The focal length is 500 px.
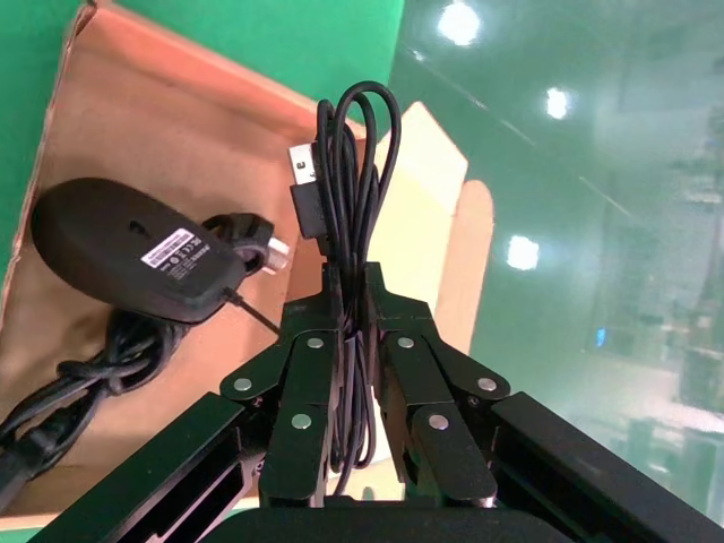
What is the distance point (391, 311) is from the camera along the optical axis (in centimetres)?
13.0

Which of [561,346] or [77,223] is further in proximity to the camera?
[561,346]

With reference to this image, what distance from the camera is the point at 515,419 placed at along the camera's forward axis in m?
0.093

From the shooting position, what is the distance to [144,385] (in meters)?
0.252

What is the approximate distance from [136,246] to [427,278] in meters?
0.283

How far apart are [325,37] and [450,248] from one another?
8.56 inches

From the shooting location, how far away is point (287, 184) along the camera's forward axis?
1.108 feet

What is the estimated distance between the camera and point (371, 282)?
5.71 inches

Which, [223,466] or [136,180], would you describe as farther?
[136,180]

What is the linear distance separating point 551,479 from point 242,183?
0.270 m

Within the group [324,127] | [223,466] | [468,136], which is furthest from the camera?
[468,136]

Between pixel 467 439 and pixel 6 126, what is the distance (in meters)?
0.259

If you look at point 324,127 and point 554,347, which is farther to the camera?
point 554,347

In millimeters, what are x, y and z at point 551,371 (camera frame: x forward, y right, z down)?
(661, 245, 131)

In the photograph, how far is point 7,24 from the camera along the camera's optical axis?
22.6 cm

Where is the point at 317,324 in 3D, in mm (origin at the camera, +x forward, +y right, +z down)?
(126, -12, 14)

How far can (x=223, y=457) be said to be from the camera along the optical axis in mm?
89

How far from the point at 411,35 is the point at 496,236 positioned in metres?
0.226

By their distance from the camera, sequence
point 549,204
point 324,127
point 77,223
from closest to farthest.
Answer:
point 324,127 → point 77,223 → point 549,204

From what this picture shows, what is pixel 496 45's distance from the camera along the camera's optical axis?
526 millimetres

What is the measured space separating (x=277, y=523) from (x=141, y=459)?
0.030 meters

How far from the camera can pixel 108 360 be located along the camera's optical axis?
0.236 metres

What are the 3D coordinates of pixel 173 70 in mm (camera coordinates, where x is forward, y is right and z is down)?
(261, -102, -109)
